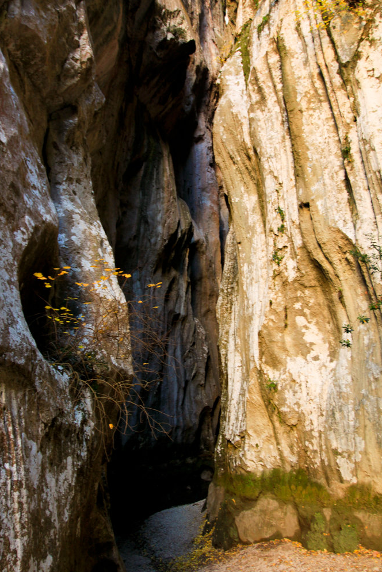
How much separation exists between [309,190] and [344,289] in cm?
174

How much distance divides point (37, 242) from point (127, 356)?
1.83m

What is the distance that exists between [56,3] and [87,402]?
5.31 meters

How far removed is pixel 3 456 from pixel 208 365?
1019cm

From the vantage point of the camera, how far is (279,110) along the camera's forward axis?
25.0ft

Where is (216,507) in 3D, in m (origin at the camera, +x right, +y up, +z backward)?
(0.44, -3.91, -7.49)

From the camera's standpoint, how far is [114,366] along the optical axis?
5.19m

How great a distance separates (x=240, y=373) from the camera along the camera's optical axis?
25.7 feet

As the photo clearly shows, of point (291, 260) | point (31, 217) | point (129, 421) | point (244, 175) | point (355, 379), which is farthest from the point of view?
point (129, 421)

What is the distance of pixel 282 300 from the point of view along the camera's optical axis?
7.05m

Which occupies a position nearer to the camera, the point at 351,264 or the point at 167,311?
the point at 351,264

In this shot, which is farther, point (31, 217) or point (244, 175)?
point (244, 175)

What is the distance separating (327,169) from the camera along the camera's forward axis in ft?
22.4

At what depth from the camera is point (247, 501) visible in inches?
266

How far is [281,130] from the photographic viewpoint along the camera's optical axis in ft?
24.7

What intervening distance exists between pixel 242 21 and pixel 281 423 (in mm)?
8367

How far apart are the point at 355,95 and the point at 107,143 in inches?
211

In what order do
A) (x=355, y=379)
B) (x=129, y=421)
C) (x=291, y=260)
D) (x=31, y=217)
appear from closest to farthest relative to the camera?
(x=31, y=217)
(x=355, y=379)
(x=291, y=260)
(x=129, y=421)

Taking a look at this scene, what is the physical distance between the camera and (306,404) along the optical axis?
21.1 ft

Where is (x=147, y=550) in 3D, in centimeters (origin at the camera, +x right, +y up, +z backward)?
(-80, -485, -778)

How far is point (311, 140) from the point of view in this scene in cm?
710

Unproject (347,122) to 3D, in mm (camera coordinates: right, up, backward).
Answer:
(2480, 2595, -6752)
